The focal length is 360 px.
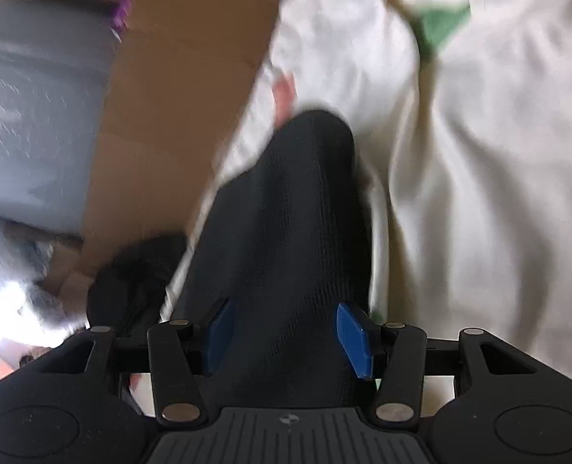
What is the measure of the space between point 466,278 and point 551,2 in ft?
0.451

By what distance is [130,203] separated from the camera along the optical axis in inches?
27.29

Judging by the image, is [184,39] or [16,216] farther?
[16,216]

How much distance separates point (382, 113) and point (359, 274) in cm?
9.6

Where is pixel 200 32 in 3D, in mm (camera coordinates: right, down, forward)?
(-121, -277, 442)

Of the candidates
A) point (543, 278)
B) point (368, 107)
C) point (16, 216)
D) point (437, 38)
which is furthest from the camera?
point (16, 216)

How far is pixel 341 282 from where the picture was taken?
18.5 cm

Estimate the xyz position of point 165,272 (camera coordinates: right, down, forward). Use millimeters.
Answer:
(-244, 83, 706)

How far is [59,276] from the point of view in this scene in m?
0.788

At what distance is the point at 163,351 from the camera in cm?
8.0

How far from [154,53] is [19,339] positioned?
88.6 centimetres

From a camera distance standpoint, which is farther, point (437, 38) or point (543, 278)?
point (437, 38)

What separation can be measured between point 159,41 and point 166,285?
45.1 cm

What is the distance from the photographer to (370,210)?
193mm

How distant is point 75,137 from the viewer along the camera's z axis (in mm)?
592

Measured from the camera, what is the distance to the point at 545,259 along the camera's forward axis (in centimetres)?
11.4

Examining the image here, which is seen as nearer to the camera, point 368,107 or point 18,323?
point 368,107

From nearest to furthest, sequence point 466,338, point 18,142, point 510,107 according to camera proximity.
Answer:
point 466,338 → point 510,107 → point 18,142

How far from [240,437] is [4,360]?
1094 mm

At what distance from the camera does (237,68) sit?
19.63 inches

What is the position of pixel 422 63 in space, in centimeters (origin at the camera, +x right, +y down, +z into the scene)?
(8.2, -10.1, 19.1)

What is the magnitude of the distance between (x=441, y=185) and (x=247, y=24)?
0.406 meters

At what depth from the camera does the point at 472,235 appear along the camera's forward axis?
146 mm
